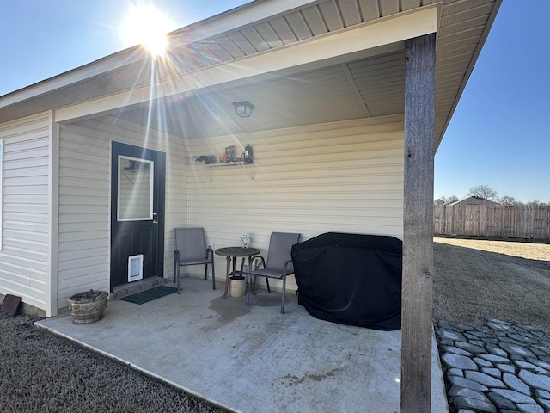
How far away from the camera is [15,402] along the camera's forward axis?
1733 mm

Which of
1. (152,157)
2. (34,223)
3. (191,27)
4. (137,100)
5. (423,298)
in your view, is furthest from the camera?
(152,157)

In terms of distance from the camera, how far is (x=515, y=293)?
14.1 feet

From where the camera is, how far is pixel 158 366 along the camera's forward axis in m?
2.10

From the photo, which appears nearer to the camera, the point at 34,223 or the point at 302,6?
the point at 302,6

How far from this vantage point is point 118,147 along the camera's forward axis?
377 cm

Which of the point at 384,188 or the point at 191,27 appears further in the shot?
the point at 384,188

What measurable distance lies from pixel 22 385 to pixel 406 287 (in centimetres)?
274

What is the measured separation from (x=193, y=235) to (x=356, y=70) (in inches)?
142

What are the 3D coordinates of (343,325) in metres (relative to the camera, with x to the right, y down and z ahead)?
(0.78, 1.35, 2.95)

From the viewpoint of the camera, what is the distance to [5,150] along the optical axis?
3.63 metres

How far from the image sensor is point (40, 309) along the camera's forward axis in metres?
3.12

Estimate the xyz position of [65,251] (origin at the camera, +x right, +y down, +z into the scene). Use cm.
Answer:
(-256, 55, 317)

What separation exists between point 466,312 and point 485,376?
1647 millimetres

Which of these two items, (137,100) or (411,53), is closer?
(411,53)

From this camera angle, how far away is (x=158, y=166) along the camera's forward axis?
444 centimetres

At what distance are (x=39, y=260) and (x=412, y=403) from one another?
406cm

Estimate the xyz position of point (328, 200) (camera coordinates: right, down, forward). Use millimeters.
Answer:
(790, -95, 3814)

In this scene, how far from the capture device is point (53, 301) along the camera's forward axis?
3.05 m

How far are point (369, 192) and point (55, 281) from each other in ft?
13.3

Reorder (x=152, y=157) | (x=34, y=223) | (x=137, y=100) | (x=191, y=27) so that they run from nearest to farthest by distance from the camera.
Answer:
(x=191, y=27) → (x=137, y=100) → (x=34, y=223) → (x=152, y=157)

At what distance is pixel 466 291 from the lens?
14.5 ft

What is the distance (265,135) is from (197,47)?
8.33 feet
